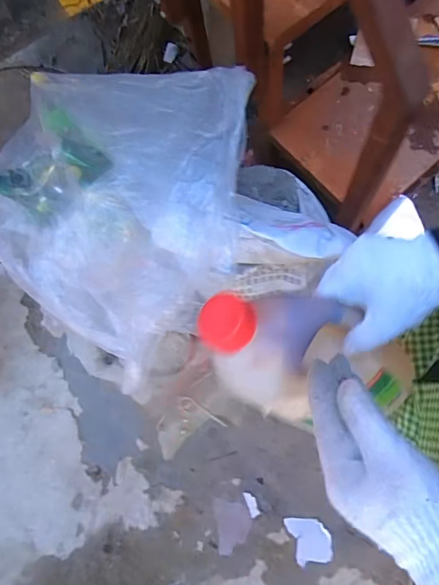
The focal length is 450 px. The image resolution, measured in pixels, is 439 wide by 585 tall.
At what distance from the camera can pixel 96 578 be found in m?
1.202

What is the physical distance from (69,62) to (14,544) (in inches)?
56.10

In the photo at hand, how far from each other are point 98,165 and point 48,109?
0.601 ft

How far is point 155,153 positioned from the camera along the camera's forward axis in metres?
0.810

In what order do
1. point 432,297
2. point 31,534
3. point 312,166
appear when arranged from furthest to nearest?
1. point 31,534
2. point 312,166
3. point 432,297

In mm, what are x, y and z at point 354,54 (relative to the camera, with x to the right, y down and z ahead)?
(340, -607, 1046)

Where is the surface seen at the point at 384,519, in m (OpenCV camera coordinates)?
(0.100, 0.131, 0.290)

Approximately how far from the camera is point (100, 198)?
0.815 metres

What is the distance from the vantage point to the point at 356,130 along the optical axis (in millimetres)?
1002

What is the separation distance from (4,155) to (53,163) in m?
0.162

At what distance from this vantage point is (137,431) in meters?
1.249

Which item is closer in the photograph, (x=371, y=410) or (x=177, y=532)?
(x=371, y=410)

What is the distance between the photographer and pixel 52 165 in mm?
1013

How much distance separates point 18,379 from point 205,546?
638mm

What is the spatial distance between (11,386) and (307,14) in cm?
116.8

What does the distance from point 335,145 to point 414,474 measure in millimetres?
861

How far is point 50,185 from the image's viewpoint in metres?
1.018

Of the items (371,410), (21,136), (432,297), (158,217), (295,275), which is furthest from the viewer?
(21,136)

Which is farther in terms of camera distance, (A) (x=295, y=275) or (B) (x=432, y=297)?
(A) (x=295, y=275)

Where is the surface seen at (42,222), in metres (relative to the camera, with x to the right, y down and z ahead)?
(-0.346, -0.148, 0.910)

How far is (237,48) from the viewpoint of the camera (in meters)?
0.838

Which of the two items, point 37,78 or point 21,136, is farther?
point 21,136

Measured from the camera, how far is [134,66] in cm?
141.1
